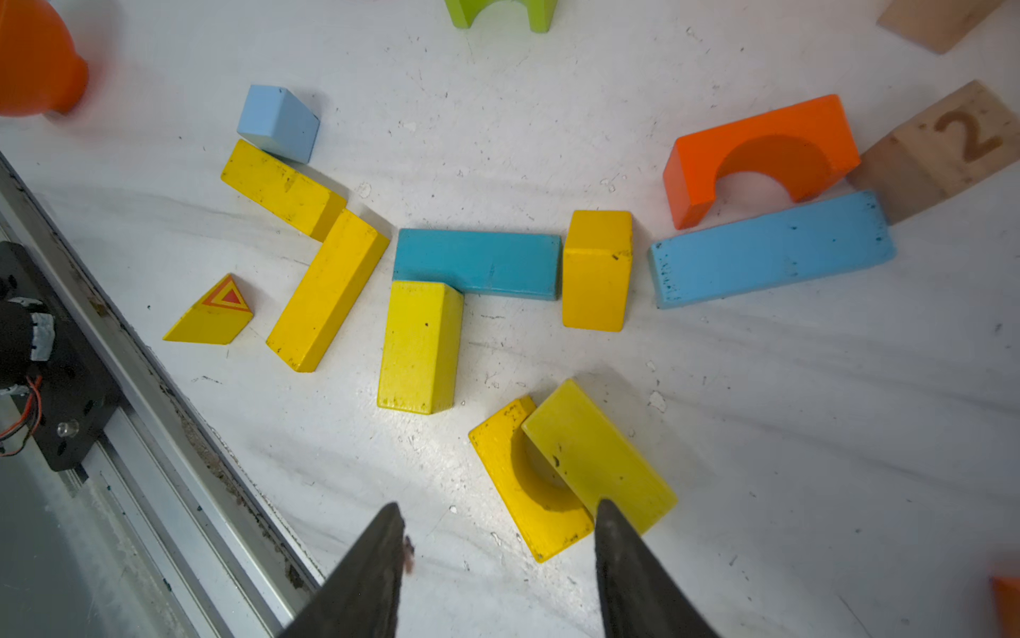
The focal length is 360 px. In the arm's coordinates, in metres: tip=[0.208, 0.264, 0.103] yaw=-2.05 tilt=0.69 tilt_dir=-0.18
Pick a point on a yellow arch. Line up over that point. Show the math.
Yellow arch: pixel (513, 475)
Going straight down, the gripper lands at: (533, 469)
Offset right in the image ≈ -0.007 m
Offset up in the image ≈ -0.001 m
Image right, in the arm's axes = (cos(yaw), sin(yaw)) = (cos(-2.05), sin(-2.05)) = (-0.461, -0.887)
Image up, in the arm's axes = (-sin(yaw), cos(yaw)) = (0.887, -0.461)
Move = offset right * image right + offset up * image up = -0.007 * (-0.461, -0.887) + (-0.001) * (0.887, -0.461) = (0.002, 0.007) m
New position = tip + move = (0.208, 0.264) + (0.002, 0.007) = (0.210, 0.271) m
Length of the move = sqrt(0.002^2 + 0.007^2) = 0.007 m
Already lined up (within 0.02 m)? 0.007 < 0.02, so yes
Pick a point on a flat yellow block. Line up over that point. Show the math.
Flat yellow block: pixel (602, 452)
Going straight down, the gripper lands at: (533, 469)
Offset right in the image ≈ 0.030 m
Offset up in the image ≈ 0.009 m
Image right, in the arm's axes = (cos(yaw), sin(yaw)) = (cos(-2.05), sin(-2.05)) = (-0.461, -0.887)
Image up, in the arm's axes = (-sin(yaw), cos(yaw)) = (0.887, -0.461)
Move = offset right * image right + offset up * image up = 0.030 * (-0.461, -0.887) + 0.009 * (0.887, -0.461) = (-0.006, -0.031) m
New position = tip + move = (0.208, 0.264) + (-0.006, -0.031) = (0.202, 0.233) m
Length of the move = sqrt((-0.006)^2 + (-0.031)^2) = 0.032 m
Already lined up (within 0.02 m)? 0.032 >= 0.02, so no
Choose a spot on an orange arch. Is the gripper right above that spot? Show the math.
Orange arch: pixel (761, 154)
Going straight down, the gripper lands at: (533, 469)
Offset right in the image ≈ 0.102 m
Offset up in the image ≈ 0.126 m
Image right, in the arm's axes = (cos(yaw), sin(yaw)) = (cos(-2.05), sin(-2.05)) = (-0.461, -0.887)
Image up, in the arm's axes = (-sin(yaw), cos(yaw)) = (0.887, -0.461)
Move = offset right * image right + offset up * image up = 0.102 * (-0.461, -0.887) + 0.126 * (0.887, -0.461) = (0.065, -0.149) m
New position = tip + move = (0.208, 0.264) + (0.065, -0.149) = (0.273, 0.115) m
Length of the move = sqrt(0.065^2 + (-0.149)^2) = 0.163 m
Lined up (within 0.02 m)? 0.163 >= 0.02, so no
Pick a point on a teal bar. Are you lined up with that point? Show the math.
Teal bar: pixel (479, 262)
Going straight down, the gripper lands at: (533, 469)
Offset right in the image ≈ -0.027 m
Offset up in the image ≈ 0.093 m
Image right, in the arm's axes = (cos(yaw), sin(yaw)) = (cos(-2.05), sin(-2.05)) = (-0.461, -0.887)
Image up, in the arm's axes = (-sin(yaw), cos(yaw)) = (0.887, -0.461)
Move = offset right * image right + offset up * image up = -0.027 * (-0.461, -0.887) + 0.093 * (0.887, -0.461) = (0.095, -0.019) m
New position = tip + move = (0.208, 0.264) + (0.095, -0.019) = (0.303, 0.245) m
Length of the move = sqrt(0.095^2 + (-0.019)^2) = 0.097 m
Lined up (within 0.02 m)? 0.097 >= 0.02, so no
